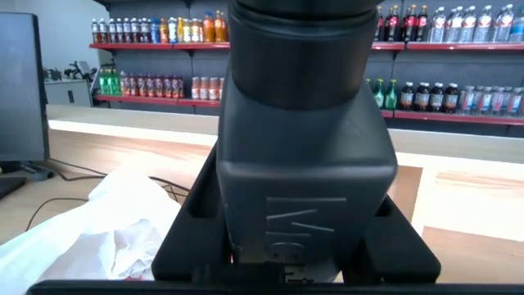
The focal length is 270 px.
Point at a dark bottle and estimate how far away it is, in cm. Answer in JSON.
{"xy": [452, 91], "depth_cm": 152.7}
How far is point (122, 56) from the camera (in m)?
2.046
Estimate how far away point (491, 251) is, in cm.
41.2
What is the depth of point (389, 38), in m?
1.577
